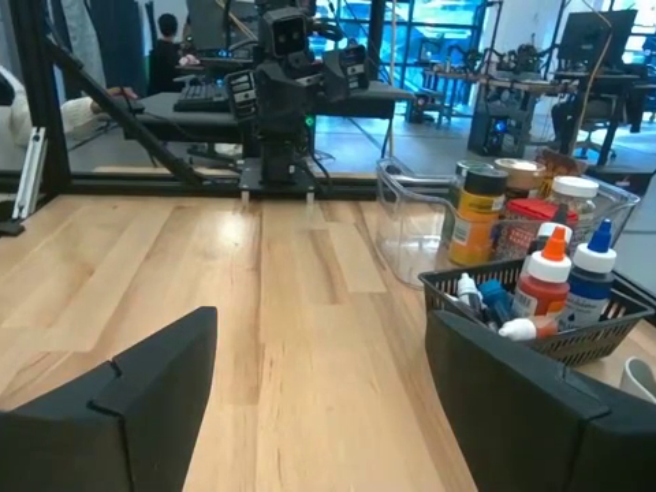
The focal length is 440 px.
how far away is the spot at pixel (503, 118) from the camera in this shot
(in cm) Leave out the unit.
500.0

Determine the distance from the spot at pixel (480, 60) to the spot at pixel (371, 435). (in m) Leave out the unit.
5.440

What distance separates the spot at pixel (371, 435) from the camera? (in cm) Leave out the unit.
30.1

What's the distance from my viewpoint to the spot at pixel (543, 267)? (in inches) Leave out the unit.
13.6

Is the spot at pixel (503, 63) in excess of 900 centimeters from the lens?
No.

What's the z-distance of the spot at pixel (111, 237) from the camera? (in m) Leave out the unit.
0.556

